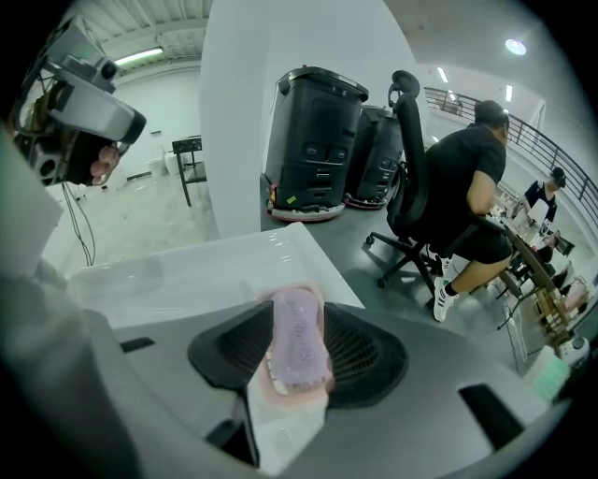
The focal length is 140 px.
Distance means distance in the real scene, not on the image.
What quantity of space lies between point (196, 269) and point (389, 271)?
0.924 metres

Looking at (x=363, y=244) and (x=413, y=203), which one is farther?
(x=363, y=244)

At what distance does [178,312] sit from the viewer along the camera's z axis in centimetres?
13.0

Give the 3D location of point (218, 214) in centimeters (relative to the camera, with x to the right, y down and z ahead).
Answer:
(-40.0, -10.4, 65.0)

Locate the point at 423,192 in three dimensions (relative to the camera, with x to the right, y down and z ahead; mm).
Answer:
(555, -190, 485)

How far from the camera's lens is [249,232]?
815 mm

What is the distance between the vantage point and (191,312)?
5.33 inches

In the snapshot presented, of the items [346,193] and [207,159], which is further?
[346,193]

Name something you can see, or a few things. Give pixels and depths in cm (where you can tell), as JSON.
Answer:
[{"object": "black swivel chair", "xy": [411, 188], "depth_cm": 57.8}, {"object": "person", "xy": [467, 178]}, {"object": "white pillar", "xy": [237, 103]}]

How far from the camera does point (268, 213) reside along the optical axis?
1058mm

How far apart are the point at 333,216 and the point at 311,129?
0.702m

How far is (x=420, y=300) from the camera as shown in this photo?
0.686 m

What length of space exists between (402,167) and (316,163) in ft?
1.706

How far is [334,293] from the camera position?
0.168m

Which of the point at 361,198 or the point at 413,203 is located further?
the point at 361,198

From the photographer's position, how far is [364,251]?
0.983 m

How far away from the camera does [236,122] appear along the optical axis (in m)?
0.431

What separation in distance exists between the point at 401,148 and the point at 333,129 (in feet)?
3.178
